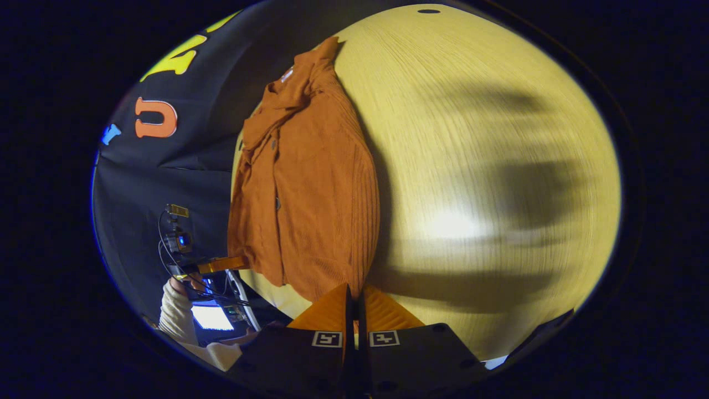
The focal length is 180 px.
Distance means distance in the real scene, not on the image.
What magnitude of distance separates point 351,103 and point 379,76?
59 mm

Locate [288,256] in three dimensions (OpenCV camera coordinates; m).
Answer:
(-0.101, 0.091, 0.245)

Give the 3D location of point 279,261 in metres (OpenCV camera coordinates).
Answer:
(-0.131, 0.111, 0.271)

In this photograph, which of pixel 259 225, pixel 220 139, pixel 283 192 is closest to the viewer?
pixel 283 192

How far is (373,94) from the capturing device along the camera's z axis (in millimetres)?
176

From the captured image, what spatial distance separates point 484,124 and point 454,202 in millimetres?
76

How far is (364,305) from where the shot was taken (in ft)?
0.34

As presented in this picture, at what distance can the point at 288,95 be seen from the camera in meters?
0.23

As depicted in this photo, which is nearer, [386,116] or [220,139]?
[386,116]

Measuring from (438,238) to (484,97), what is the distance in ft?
0.47

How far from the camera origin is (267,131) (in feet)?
1.01

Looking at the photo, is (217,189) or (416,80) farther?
(217,189)

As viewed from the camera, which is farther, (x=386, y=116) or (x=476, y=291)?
(x=386, y=116)

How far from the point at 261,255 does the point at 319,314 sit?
1.040 ft

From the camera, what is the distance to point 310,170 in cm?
22.1

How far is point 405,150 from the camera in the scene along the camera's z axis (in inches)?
5.79

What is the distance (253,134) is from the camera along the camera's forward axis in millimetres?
366

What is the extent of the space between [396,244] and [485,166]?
0.334 ft

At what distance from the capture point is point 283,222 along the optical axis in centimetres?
25.6

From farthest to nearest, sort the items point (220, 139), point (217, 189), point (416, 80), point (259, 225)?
point (217, 189), point (220, 139), point (259, 225), point (416, 80)

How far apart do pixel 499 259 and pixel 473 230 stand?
33 millimetres

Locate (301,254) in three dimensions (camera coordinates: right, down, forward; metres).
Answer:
(-0.073, 0.077, 0.223)

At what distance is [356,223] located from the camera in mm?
142
